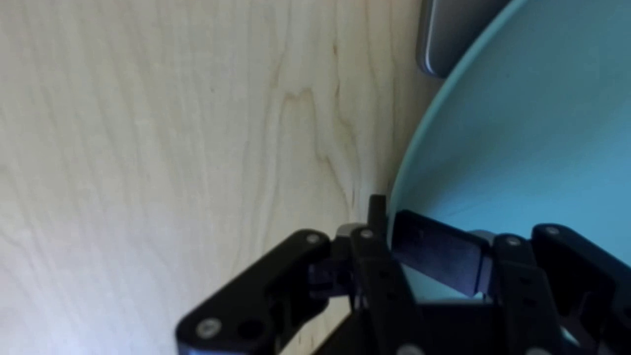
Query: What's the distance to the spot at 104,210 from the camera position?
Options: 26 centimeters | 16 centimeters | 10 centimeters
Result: 16 centimeters
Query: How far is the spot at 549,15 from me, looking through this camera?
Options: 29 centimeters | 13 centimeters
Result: 13 centimeters
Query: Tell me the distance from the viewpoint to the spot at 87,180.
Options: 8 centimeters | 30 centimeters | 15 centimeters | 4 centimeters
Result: 15 centimeters
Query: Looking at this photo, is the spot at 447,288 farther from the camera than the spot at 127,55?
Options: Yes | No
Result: No
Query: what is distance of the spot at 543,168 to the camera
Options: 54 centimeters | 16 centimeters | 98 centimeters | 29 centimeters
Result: 16 centimeters
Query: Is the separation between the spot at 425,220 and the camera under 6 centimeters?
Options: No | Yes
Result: No
